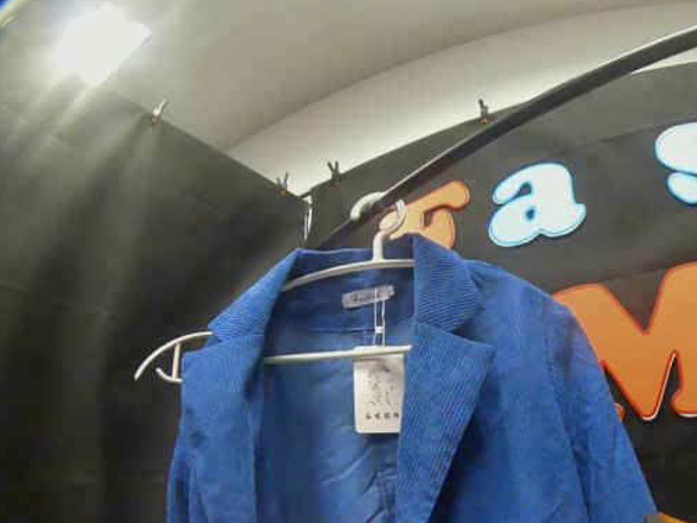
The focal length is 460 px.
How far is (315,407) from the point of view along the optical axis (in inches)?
17.31

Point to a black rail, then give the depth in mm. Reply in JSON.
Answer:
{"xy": [604, 74], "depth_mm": 292}

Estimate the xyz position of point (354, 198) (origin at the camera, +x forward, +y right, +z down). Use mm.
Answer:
(1433, 12, -224)

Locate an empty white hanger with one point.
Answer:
(172, 353)

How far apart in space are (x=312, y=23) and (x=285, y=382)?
83.14 inches

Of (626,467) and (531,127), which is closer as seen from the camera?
(626,467)

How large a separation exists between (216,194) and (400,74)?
1304mm

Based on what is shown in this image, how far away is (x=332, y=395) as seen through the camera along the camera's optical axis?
0.44 m

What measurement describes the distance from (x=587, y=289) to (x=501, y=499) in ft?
2.02

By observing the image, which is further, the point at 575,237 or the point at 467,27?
the point at 467,27

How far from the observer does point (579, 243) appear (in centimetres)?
84.5

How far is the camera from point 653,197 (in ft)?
2.50

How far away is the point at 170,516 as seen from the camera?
38.3 cm

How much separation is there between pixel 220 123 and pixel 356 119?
0.99 metres

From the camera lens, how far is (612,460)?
30.1 centimetres

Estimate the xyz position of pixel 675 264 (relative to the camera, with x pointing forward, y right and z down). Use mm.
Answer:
(676, 598, -14)

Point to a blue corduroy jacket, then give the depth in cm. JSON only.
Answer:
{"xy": [464, 479], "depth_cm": 34.1}

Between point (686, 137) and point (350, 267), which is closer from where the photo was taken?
point (350, 267)

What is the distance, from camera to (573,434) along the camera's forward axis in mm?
332

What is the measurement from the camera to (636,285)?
0.72 meters
